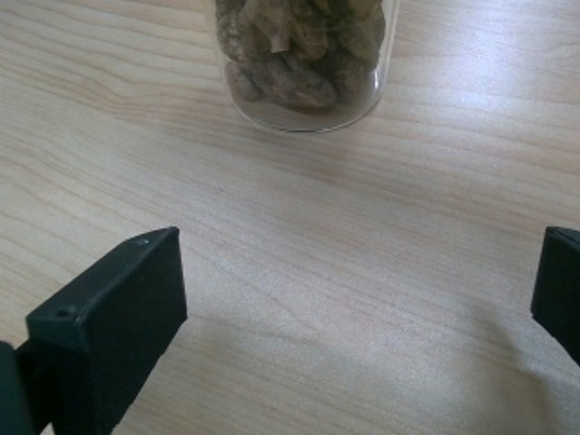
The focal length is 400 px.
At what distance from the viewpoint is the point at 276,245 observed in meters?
0.121

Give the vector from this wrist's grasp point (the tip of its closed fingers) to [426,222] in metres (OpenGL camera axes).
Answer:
(0.024, 0.005, -0.010)

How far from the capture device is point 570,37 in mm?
165

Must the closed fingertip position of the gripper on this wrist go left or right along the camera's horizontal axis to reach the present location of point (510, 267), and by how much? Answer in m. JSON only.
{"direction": "right", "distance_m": 0.046}

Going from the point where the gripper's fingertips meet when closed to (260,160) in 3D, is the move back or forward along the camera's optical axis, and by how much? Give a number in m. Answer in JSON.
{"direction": "forward", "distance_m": 0.028}

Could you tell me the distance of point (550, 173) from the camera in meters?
0.128

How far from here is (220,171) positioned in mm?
138

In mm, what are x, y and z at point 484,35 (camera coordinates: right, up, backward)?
(88, 82, -169)

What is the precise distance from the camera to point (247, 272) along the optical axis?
117mm

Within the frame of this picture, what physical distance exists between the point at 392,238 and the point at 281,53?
0.215 feet

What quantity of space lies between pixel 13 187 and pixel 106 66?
64 mm

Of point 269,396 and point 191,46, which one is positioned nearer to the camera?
point 269,396

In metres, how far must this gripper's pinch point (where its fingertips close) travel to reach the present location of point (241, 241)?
0.035

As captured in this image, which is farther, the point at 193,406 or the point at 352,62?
the point at 352,62

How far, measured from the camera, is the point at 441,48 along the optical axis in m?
0.166

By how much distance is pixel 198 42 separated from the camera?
6.95 inches

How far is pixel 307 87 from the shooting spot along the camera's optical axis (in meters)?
0.129

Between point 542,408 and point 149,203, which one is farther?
point 149,203

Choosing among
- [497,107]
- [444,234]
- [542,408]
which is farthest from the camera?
[497,107]

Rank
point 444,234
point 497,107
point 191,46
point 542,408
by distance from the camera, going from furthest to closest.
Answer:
1. point 191,46
2. point 497,107
3. point 444,234
4. point 542,408

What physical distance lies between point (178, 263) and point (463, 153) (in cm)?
10.4

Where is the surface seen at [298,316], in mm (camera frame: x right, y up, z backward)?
(3, -27, -109)

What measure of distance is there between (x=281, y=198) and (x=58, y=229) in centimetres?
7.0

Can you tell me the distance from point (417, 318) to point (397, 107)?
8.2 centimetres

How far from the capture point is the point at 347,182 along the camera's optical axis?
5.18 inches

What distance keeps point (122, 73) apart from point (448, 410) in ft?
0.554

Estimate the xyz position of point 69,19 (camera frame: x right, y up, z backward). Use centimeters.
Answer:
(-10.1, 9.2, -19.1)
